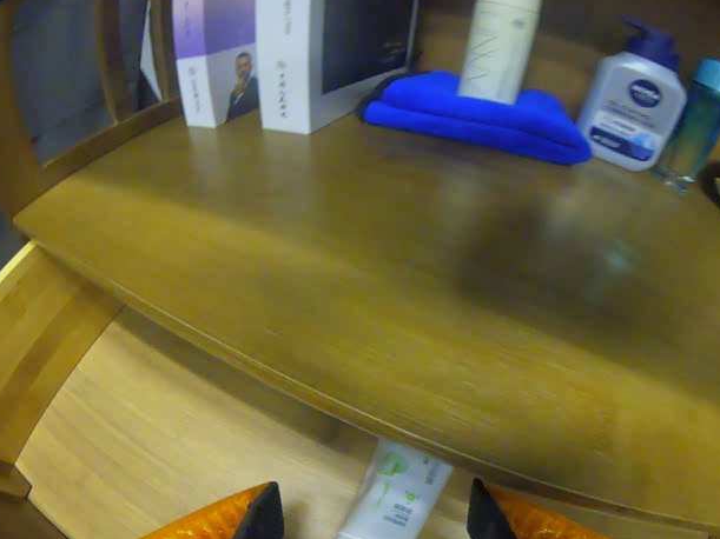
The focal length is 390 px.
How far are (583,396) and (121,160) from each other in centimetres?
27.5

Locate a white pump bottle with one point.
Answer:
(501, 25)

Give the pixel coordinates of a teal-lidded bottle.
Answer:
(702, 124)

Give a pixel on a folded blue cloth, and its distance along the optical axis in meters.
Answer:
[477, 113], 0.202 meters

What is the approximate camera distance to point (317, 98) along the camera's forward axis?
198 millimetres

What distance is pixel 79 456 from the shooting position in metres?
0.179

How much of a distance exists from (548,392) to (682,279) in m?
0.113

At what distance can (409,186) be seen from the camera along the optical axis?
169 millimetres

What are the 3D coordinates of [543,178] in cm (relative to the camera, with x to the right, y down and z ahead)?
(9.5, -6.0, 18.6)

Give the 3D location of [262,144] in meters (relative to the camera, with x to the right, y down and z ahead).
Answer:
(-0.055, -0.082, 0.202)

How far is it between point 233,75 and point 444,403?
24.5cm

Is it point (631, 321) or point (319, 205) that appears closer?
point (631, 321)

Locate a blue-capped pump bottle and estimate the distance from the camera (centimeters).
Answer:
(634, 101), 17.8 centimeters

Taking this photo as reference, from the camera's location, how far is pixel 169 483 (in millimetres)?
173

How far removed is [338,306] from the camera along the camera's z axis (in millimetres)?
117

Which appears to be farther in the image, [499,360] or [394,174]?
[394,174]

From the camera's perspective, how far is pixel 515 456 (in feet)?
0.266

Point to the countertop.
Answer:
[449, 288]

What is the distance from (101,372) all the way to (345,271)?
0.719 feet

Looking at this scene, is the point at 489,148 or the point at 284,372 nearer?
the point at 284,372

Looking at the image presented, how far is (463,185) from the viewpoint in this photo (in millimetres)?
172

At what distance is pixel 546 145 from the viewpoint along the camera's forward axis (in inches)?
7.70
